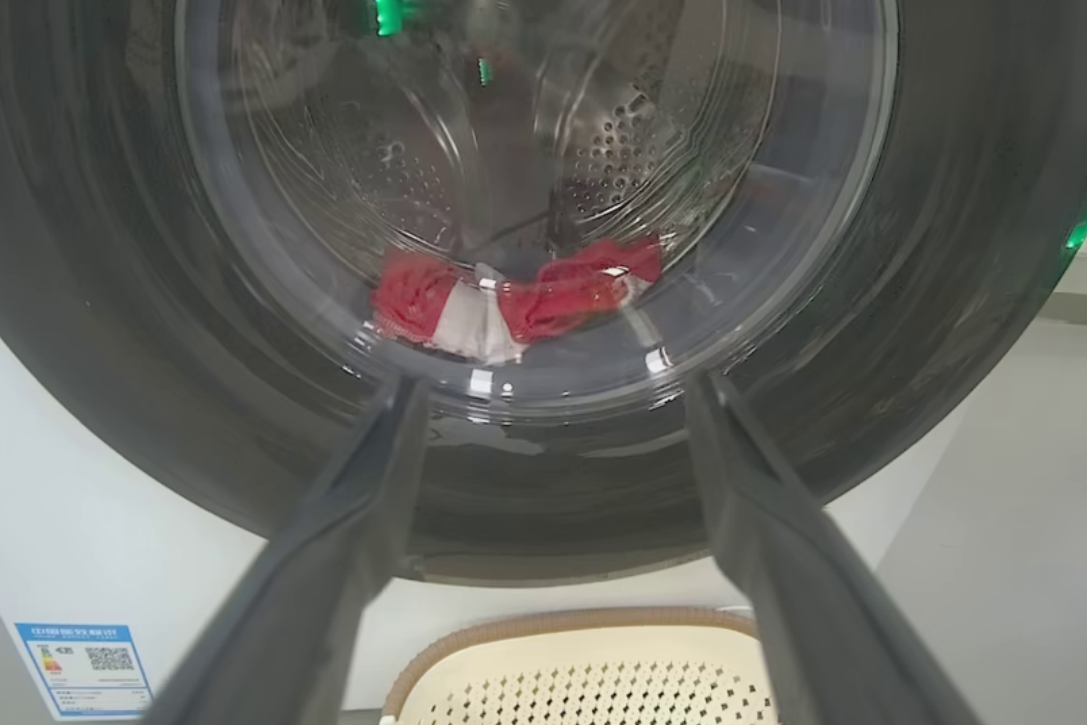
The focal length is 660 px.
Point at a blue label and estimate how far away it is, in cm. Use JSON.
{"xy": [83, 667], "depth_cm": 44.3}
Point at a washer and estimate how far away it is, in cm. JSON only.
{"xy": [0, 494], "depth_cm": 35.8}
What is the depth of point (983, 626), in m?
0.706
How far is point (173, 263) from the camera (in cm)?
28.8
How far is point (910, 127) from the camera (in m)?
0.292
